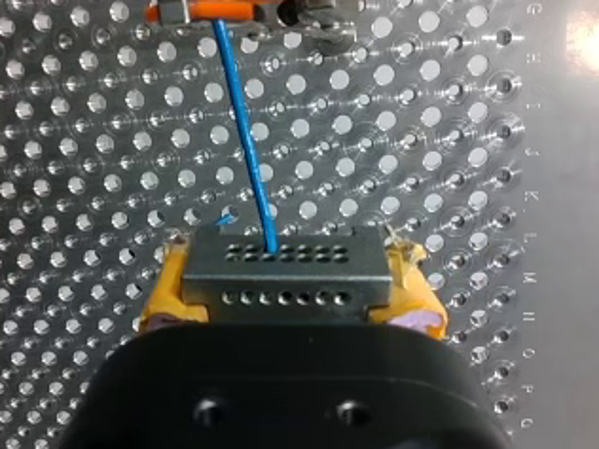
depth of pixel [476, 273]
[cm] Roughly is fine. Number only.

28

Determine whether pixel [112, 285] is positioned at a distance of less than 50 cm from the camera.

yes

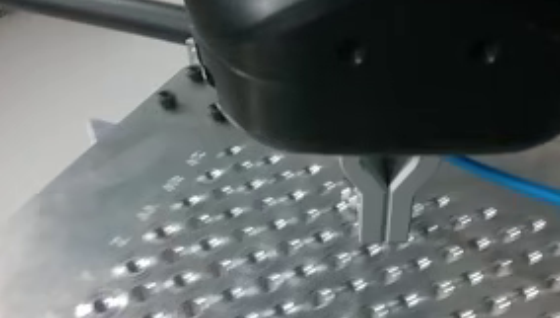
depth of pixel [142, 111]
[cm] Roughly is fine. Number only.

32

Determine whether pixel [527, 174] is positioned at a distance of less than 50 cm from the camera.

yes

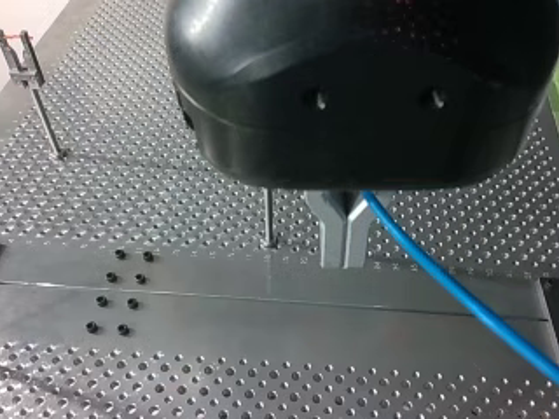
depth of pixel [119, 48]
[cm] Roughly is fine. Number only.

88

Determine whether pixel [49, 178] is positioned at a distance of less than 150 cm from the camera.

yes

